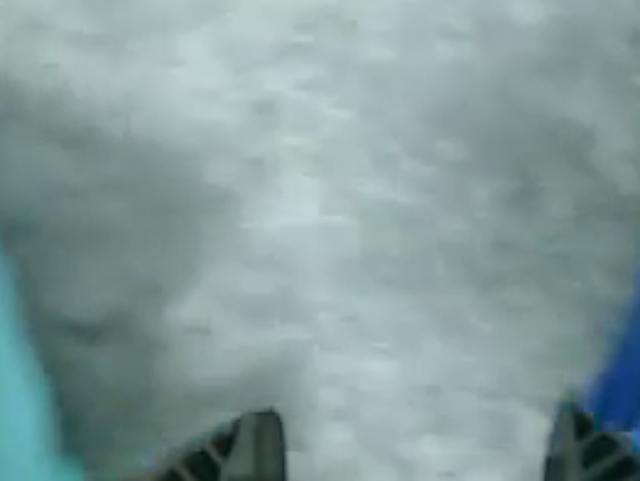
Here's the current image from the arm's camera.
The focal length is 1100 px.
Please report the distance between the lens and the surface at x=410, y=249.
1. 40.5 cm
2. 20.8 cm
2.

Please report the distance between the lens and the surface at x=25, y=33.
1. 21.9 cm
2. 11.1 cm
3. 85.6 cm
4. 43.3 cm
1.

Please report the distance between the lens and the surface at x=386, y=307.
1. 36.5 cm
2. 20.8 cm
2.

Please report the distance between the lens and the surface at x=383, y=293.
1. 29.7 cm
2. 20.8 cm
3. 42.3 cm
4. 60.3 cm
2.

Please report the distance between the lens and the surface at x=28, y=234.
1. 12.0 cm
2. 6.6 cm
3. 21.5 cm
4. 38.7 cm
3.

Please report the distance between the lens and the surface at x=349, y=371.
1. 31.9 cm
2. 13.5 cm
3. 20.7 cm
3.

